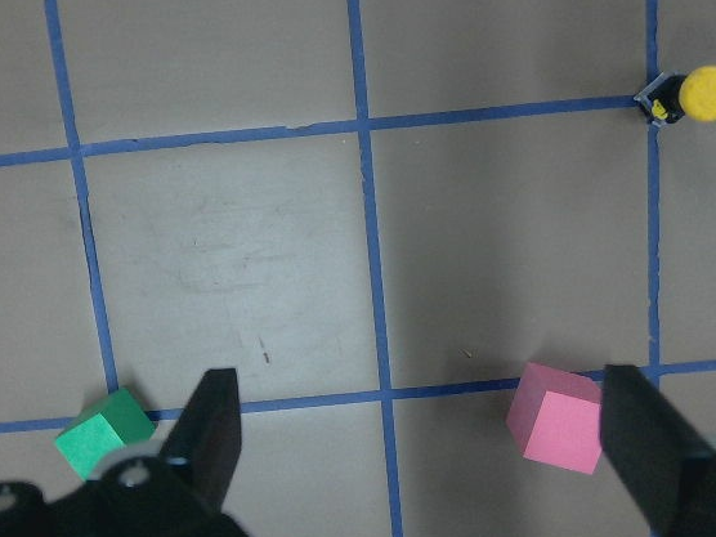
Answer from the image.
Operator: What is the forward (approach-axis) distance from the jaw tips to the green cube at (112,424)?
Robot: roughly 11.6 in
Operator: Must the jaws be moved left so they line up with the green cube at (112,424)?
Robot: yes
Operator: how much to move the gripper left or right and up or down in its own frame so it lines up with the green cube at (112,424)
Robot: 9.2 in to the left, 7.2 in down
